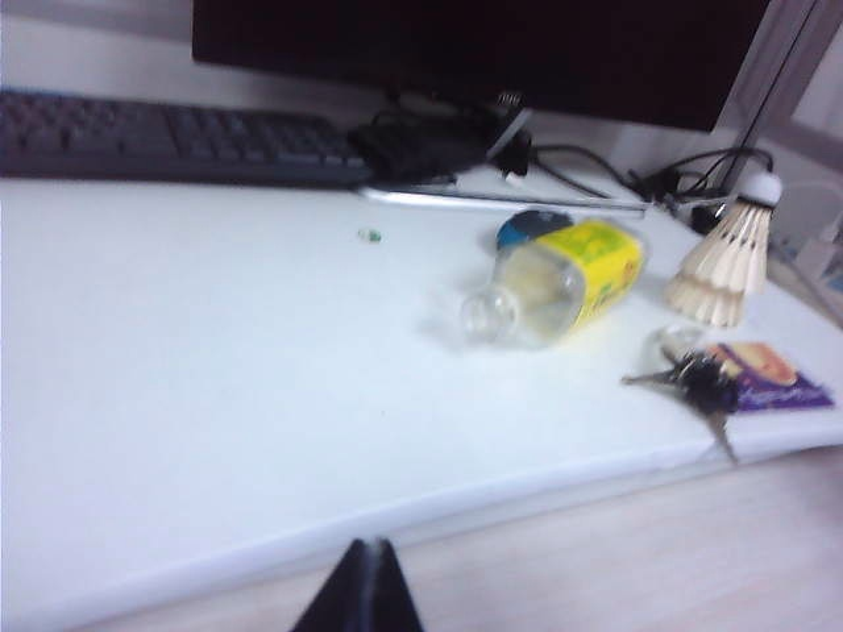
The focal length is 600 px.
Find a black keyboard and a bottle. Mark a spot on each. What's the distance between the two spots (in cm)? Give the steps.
Black keyboard: at (54, 134), depth ~ 40.5 cm
Bottle: at (557, 279), depth ~ 35.3 cm
Difference across the image ~ 34.4 cm
Depth difference = 40.5 - 35.3 = 5.2 cm
Straight-line distance = sqrt(difference across the image**2 + depth difference**2) = sqrt(34.4**2 + 5.2**2) = 34.8 cm
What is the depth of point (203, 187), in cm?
45.3
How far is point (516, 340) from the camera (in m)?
0.373
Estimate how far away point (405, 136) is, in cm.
56.6
